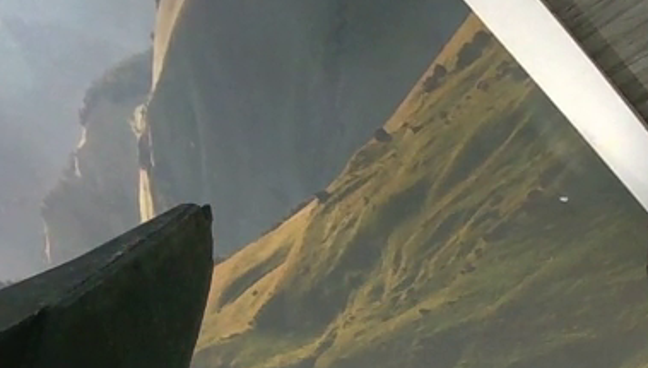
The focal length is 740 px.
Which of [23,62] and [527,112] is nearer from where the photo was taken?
[527,112]

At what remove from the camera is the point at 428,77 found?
14.9cm

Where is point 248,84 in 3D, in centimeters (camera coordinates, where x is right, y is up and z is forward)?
(-1.7, 2.3, 17.3)

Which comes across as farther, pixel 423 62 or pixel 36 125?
pixel 36 125

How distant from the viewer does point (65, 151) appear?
0.224 meters

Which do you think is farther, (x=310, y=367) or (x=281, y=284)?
(x=310, y=367)

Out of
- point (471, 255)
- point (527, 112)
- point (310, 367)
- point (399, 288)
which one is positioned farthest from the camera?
point (310, 367)

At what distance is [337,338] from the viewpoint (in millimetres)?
238

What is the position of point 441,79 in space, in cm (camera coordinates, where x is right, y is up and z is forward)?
(2.4, 2.1, 14.8)

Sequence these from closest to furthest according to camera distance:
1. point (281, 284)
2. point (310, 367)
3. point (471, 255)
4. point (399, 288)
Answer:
point (471, 255) → point (399, 288) → point (281, 284) → point (310, 367)

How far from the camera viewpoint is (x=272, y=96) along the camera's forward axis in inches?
6.79

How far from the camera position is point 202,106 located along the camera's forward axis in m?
0.185

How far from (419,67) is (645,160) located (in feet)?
0.161

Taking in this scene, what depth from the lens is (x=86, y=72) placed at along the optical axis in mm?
194

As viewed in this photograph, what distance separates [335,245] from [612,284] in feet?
0.242

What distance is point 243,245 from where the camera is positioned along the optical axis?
8.74 inches

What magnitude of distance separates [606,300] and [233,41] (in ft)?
0.351

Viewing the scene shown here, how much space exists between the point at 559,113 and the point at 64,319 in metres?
0.094

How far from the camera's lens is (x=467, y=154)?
0.160 metres

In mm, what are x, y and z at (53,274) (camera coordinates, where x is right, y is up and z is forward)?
(-38, -13, 113)

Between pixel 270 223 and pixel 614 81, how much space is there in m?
0.107

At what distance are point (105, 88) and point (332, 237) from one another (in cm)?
6.9

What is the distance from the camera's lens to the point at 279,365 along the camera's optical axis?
0.267m
